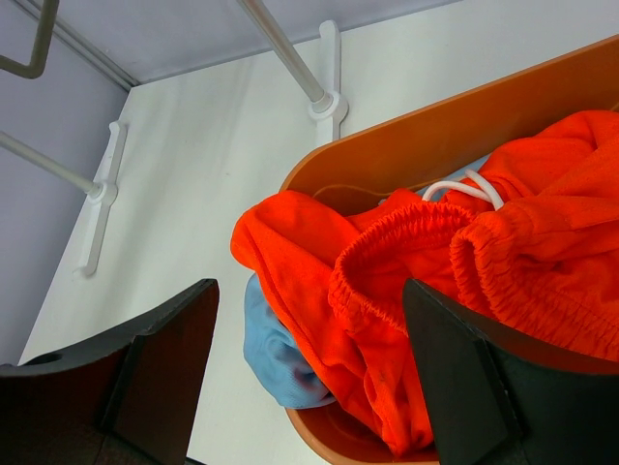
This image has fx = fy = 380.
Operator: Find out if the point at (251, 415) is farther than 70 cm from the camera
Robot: no
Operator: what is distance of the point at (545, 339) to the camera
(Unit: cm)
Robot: 20.8 cm
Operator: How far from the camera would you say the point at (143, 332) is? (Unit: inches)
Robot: 3.6 in
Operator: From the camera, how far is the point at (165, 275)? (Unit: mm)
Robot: 635 mm
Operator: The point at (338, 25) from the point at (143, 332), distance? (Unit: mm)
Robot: 712 mm
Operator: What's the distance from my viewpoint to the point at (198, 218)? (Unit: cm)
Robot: 65.0 cm
